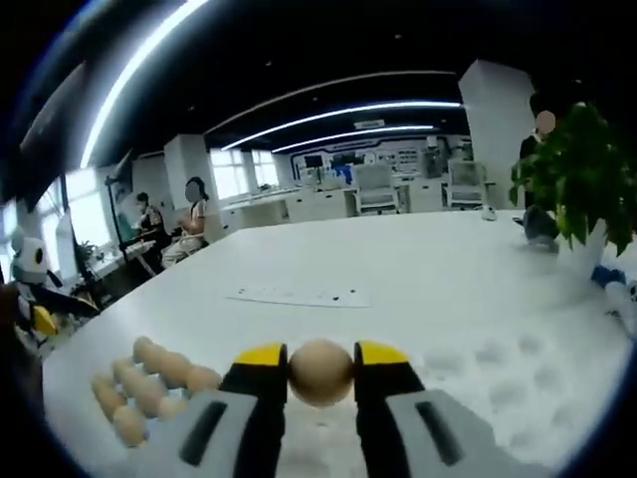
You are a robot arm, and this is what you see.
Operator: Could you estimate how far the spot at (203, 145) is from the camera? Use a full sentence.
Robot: In this image, the depth of the spot at (203, 145) is roughly 3723 mm.
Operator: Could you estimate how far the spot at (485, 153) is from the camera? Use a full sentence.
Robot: In this image, the depth of the spot at (485, 153) is roughly 2173 mm.
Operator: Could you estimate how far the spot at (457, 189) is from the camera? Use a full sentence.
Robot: In this image, the depth of the spot at (457, 189) is roughly 1974 mm.
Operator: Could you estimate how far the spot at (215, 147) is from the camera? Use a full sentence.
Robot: In this image, the depth of the spot at (215, 147) is roughly 4813 mm.
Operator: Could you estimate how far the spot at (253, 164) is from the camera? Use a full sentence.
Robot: In this image, the depth of the spot at (253, 164) is roughly 5821 mm.
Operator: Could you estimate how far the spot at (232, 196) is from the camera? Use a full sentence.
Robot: In this image, the depth of the spot at (232, 196) is roughly 5416 mm.
